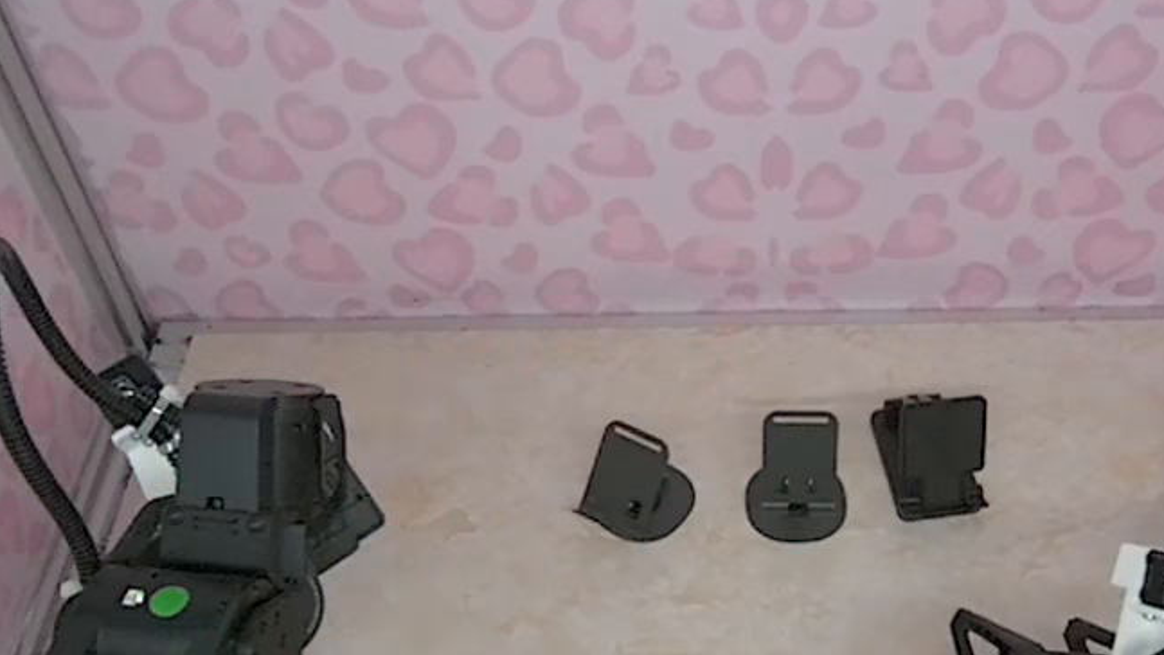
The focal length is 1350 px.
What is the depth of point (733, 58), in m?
1.064
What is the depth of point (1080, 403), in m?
1.184
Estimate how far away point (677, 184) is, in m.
1.150
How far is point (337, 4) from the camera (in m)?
1.018
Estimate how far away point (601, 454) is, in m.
1.053
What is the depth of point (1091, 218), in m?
1.189
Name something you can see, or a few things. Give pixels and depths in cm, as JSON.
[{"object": "round stand", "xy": [796, 495], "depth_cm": 105.5}, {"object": "round stand", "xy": [632, 486], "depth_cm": 104.9}]
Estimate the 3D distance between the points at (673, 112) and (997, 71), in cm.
26.1
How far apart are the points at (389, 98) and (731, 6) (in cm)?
28.4
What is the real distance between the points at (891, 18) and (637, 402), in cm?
38.2
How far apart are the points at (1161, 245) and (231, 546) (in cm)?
91.0
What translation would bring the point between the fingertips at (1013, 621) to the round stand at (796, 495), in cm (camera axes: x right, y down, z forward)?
-12.5, -7.1, 20.2
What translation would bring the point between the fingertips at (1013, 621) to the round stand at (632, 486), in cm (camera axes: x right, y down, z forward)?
-25.3, -7.8, 19.5
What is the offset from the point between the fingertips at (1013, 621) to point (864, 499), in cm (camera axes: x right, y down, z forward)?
-6.5, -6.6, 25.3
